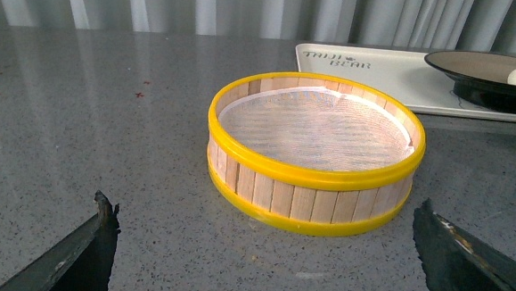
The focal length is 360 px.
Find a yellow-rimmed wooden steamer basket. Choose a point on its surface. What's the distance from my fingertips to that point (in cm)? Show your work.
Where the fingertips would meet: at (261, 220), depth ≈ 10.2 cm
Yellow-rimmed wooden steamer basket: at (315, 197), depth ≈ 28.2 cm
Forward = object depth - fingertip depth = 28.2 - 10.2 = 18.0 cm
Right of the fingertips ≈ 5.8 cm
Down from the fingertips ≈ 2.0 cm
Total distance = sqrt(forward^2 + right^2 + down^2) = sqrt(18.0^2 + 5.8^2 + 2.0^2) = 19.0 cm
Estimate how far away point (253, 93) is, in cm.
44.2
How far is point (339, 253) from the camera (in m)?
0.287
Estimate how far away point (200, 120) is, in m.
0.474
